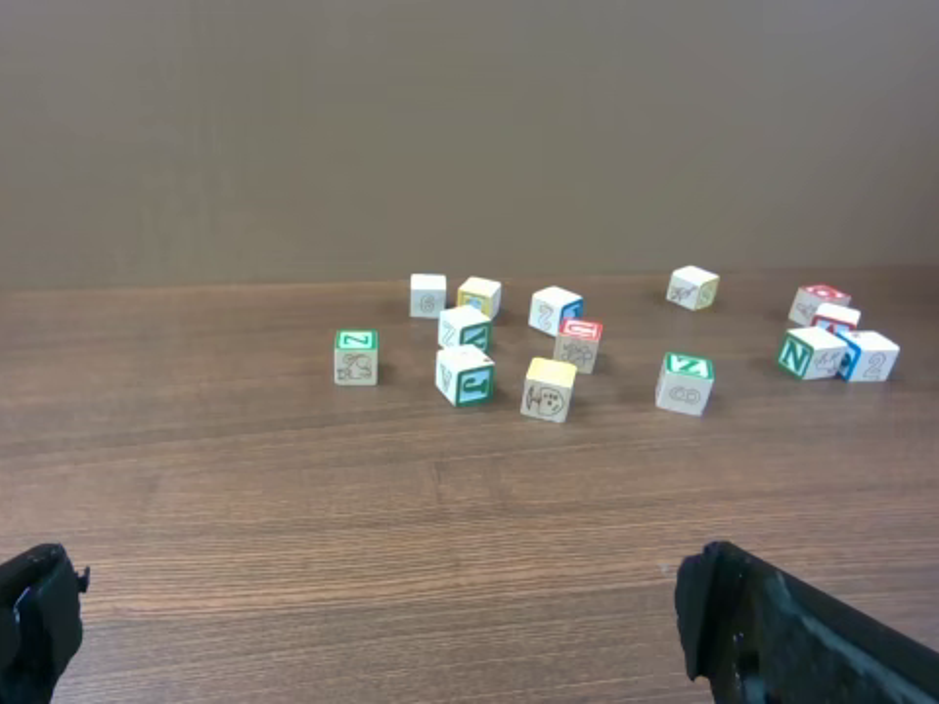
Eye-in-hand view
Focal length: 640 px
How far forward until the jaws are level with the neighbour cube at (x=685, y=380)?
(a) 26.5 inches
(b) 12.1 inches
(c) 5.5 inches
-> b
The neighbour cube at (x=685, y=380) sideways from the fingers: how far?
(a) left by 7.9 inches
(b) right by 7.9 inches
-> b
